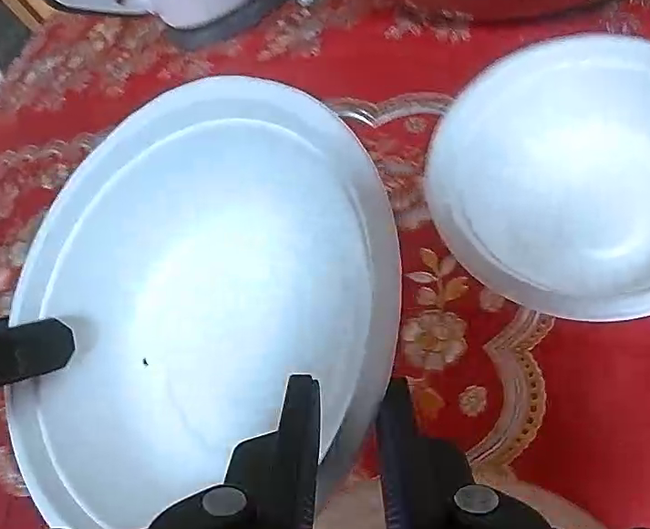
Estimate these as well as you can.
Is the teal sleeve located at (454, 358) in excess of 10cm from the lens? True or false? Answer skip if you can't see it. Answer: skip
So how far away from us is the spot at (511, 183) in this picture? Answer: 22.9cm
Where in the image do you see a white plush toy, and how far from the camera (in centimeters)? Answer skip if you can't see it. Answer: skip
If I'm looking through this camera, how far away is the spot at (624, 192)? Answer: 21.8cm
